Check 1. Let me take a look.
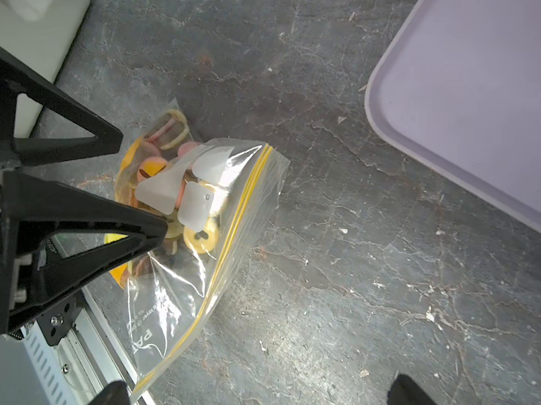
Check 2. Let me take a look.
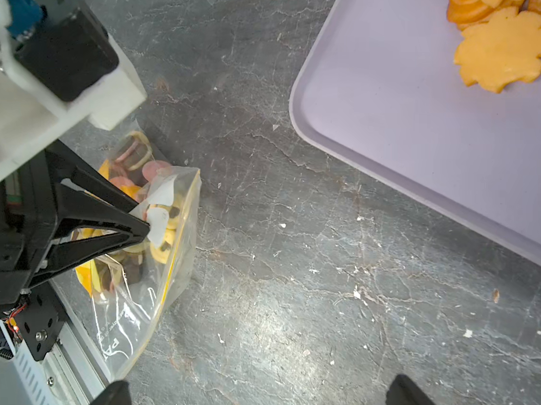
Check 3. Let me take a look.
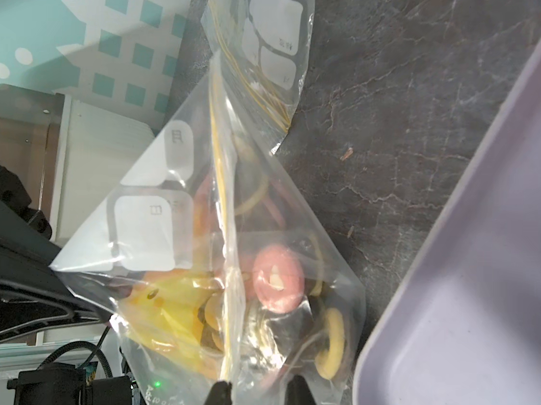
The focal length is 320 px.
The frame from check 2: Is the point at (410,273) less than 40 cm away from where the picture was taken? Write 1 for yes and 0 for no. 1
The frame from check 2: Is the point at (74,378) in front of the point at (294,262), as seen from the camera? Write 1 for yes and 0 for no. 0
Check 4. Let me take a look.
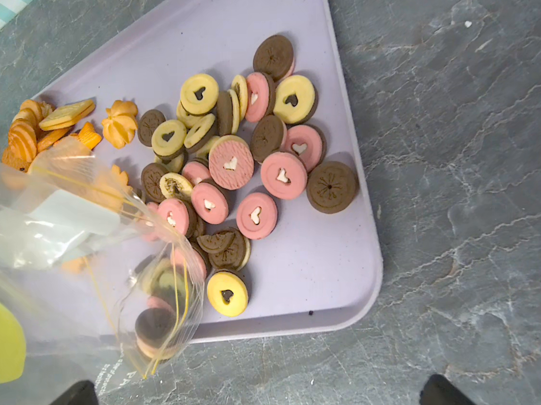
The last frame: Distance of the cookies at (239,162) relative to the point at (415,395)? approximately 16.7 cm
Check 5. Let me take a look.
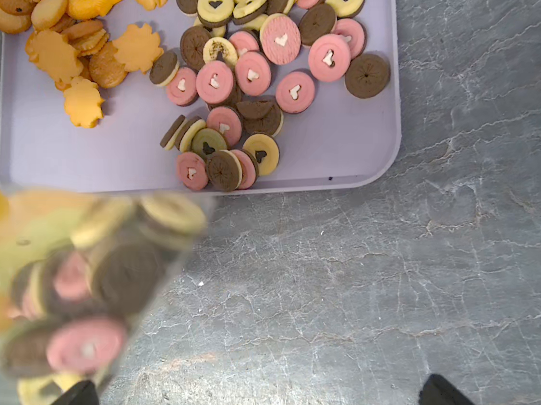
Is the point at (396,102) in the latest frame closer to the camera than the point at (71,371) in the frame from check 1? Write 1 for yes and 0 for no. 1
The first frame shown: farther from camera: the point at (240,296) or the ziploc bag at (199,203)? the point at (240,296)
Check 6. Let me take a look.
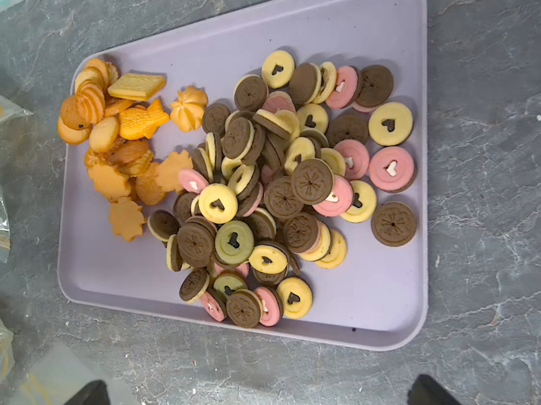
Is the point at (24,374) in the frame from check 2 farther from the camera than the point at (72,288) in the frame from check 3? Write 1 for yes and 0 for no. 1
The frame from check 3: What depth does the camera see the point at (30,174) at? approximately 36.2 cm
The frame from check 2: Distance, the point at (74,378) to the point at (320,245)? approximately 31.7 cm
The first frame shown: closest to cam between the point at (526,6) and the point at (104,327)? the point at (526,6)
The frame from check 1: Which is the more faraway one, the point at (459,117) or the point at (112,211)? the point at (459,117)
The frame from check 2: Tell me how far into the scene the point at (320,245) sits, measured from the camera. approximately 23.8 cm
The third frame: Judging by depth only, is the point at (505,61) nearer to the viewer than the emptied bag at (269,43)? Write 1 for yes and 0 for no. 1
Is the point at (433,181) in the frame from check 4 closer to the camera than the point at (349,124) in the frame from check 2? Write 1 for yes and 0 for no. 1
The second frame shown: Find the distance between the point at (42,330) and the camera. approximately 36.1 cm
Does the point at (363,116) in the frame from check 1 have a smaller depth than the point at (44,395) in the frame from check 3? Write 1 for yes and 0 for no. 1
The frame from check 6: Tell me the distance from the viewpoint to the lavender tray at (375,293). approximately 24.8 cm
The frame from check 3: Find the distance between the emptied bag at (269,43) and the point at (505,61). approximately 12.3 cm
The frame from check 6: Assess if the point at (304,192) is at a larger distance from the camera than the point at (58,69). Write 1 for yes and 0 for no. 0
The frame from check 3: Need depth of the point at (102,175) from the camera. approximately 40.2 cm
